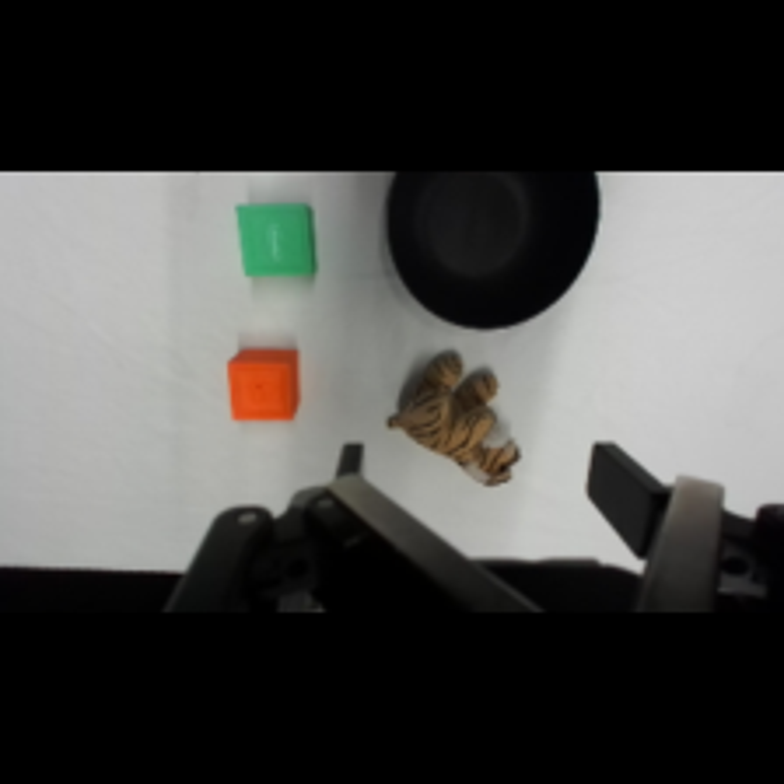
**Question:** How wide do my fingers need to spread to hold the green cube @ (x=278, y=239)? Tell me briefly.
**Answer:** 2.2 inches, roughly.

